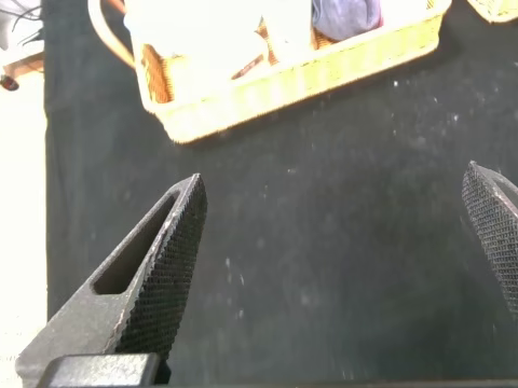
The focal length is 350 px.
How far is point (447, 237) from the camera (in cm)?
36.8
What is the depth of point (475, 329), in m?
0.327
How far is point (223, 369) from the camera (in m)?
0.341
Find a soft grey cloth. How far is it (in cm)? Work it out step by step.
Pixel: (345, 17)
Endpoints: (313, 19), (379, 19)
Apparent span = 379 - 313 = 66 px
True span: about 8.4 cm
Depth = focal length * true span / apparent span = 350 * 8.4 / 66 = 44.5 cm
